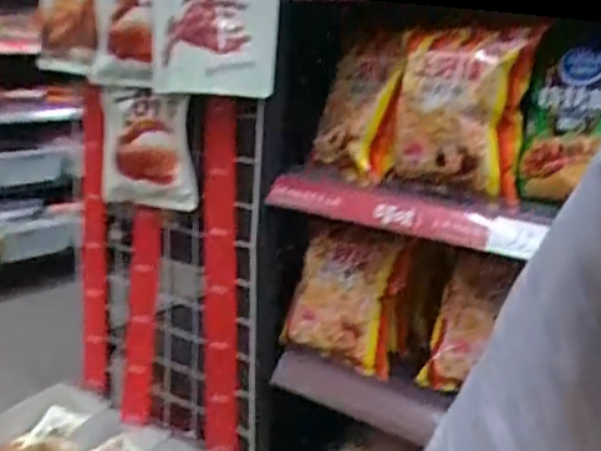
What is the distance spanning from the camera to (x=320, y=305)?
0.910 m

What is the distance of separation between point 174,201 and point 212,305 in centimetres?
14.9

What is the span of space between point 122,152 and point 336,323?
1.200ft

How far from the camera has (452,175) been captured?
734mm

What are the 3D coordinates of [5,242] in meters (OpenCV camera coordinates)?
(-0.696, 0.040, 1.675)

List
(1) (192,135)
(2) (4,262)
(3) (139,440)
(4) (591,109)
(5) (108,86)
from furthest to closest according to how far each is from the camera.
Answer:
(2) (4,262) > (3) (139,440) > (5) (108,86) > (1) (192,135) > (4) (591,109)

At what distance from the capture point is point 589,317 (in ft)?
0.796

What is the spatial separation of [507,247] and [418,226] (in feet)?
0.311

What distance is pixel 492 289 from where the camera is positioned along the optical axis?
832 millimetres

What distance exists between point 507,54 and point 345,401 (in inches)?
18.36

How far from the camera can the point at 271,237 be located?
903 mm

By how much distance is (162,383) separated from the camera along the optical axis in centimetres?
107.5

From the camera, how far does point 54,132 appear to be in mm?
1731

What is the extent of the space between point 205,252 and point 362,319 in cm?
23.2

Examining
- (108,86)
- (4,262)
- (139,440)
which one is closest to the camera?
(108,86)

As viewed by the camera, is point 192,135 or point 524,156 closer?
point 524,156

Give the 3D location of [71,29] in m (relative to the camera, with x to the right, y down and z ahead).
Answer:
(-0.282, -0.242, 0.876)

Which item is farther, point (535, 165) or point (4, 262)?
point (4, 262)

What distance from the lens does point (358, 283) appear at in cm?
88.7

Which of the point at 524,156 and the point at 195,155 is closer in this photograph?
the point at 524,156

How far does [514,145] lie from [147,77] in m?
0.466

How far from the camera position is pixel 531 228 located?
2.284 feet

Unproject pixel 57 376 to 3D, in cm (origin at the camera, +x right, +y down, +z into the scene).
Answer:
(-74.6, 46.5, 218.3)
